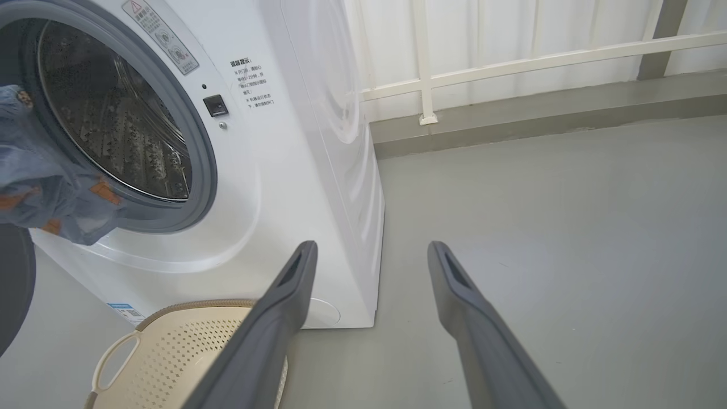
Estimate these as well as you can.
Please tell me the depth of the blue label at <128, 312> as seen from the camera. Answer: Maybe 59 cm.
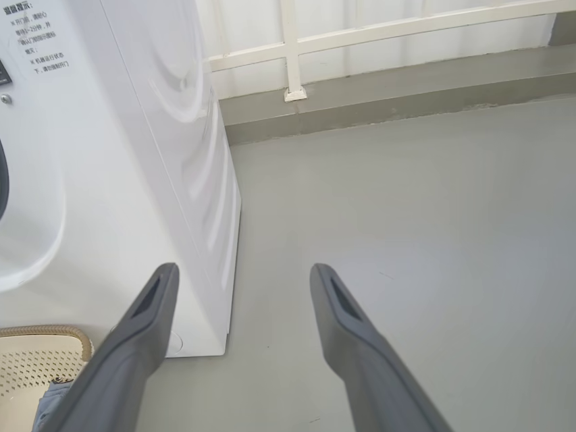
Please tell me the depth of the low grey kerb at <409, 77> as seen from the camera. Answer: Maybe 110 cm.
